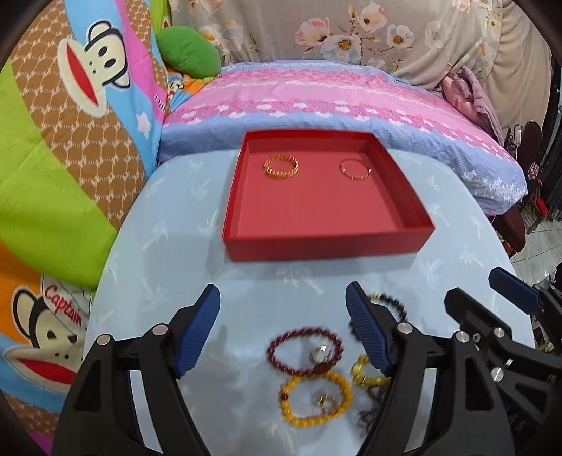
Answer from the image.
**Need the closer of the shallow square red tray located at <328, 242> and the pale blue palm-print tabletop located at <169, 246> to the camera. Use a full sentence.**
Of the shallow square red tray located at <328, 242> and the pale blue palm-print tabletop located at <169, 246>, the one in front from the camera's view is the shallow square red tray.

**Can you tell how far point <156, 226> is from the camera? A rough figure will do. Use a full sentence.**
Point <156, 226> sits 28 cm from the camera.

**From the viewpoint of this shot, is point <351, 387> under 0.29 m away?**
Yes

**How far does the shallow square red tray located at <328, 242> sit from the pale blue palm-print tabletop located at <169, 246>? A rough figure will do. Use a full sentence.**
The direct distance between the pale blue palm-print tabletop located at <169, 246> and the shallow square red tray located at <328, 242> works out to 20 cm.

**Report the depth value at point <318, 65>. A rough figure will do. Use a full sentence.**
The z-distance from the camera to point <318, 65> is 84 cm.

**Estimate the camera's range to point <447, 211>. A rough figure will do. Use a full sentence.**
Point <447, 211> appears at a camera distance of 29 cm.

